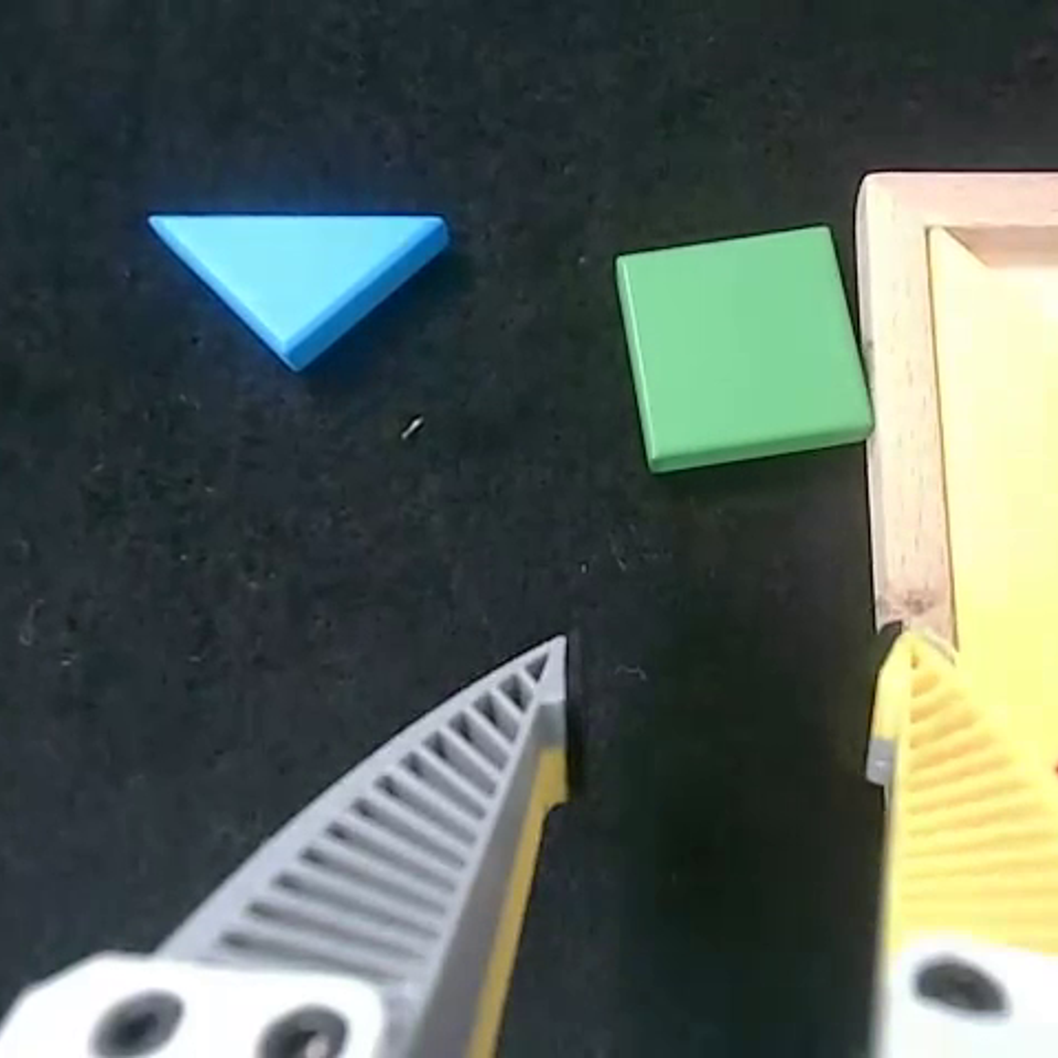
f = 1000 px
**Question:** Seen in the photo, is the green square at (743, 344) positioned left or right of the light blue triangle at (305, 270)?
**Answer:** Right.

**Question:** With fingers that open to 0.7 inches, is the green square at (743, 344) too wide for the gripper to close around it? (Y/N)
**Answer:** Y.

